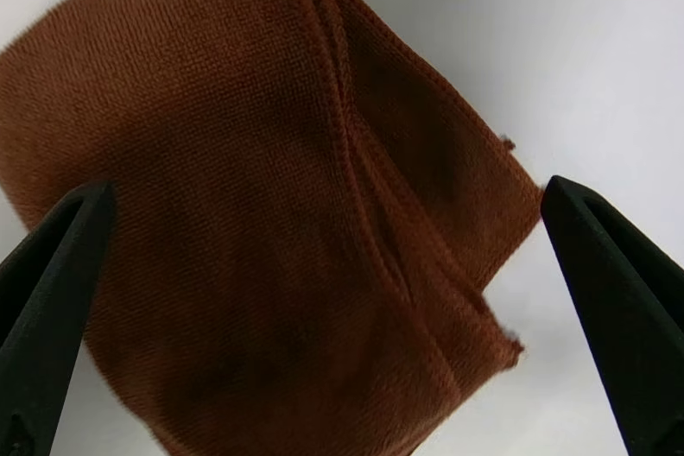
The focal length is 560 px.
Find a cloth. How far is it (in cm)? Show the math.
Pixel: (256, 249)
Edges: (89, 349), (436, 70)
Apparent size = sqrt((436 - 89)**2 + (349 - 70)**2) = 445 px
True size ~ 13.1 cm
Distance from the camera = focal length * true size / apparent size = 560 * 13.1 / 445 = 16.5 cm
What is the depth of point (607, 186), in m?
0.21
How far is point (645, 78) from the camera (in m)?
0.21
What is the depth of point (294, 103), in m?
0.15
